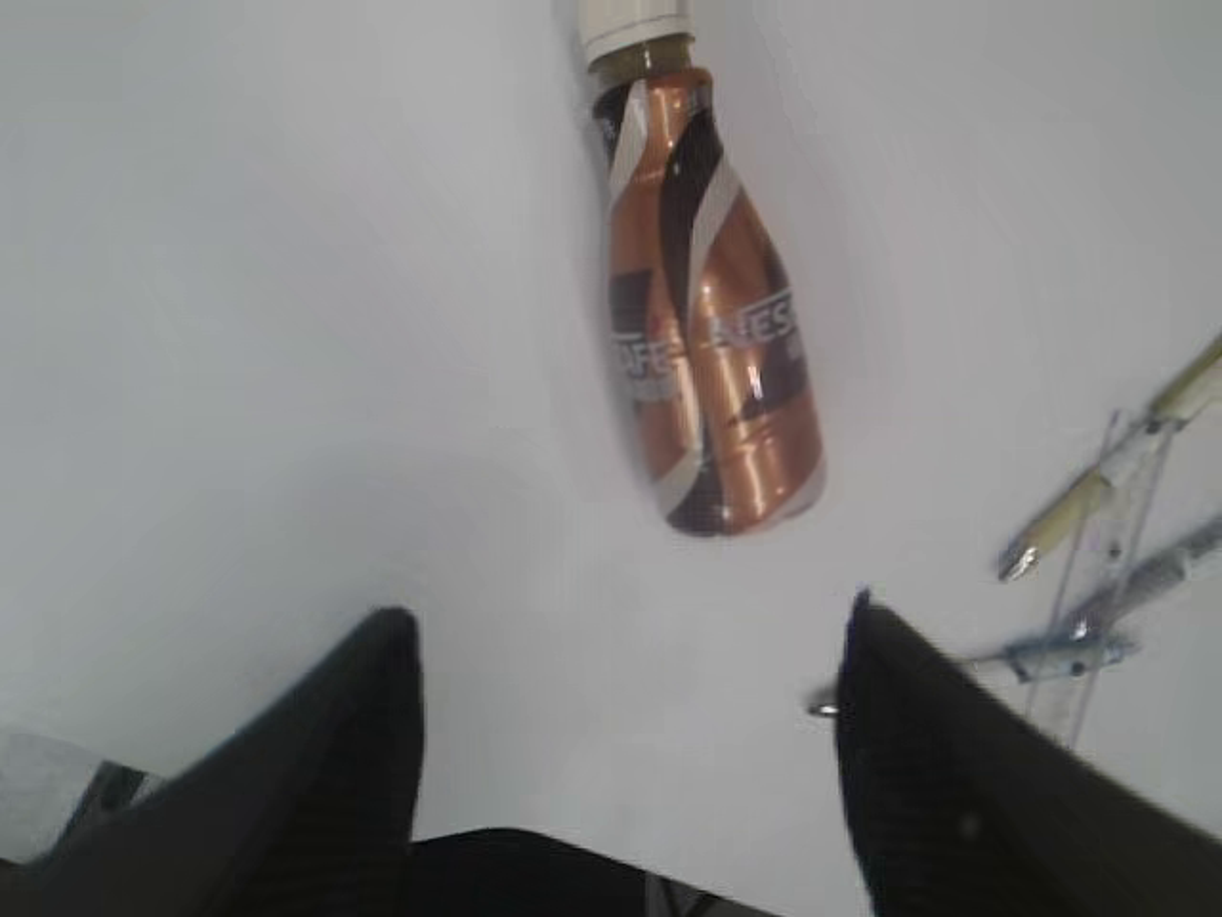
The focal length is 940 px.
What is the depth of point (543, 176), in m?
0.306
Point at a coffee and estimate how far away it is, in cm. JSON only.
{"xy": [705, 352], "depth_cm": 27.3}
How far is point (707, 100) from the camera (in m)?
0.276
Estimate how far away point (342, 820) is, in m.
0.091
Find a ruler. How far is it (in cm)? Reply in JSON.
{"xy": [1117, 595], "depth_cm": 39.0}
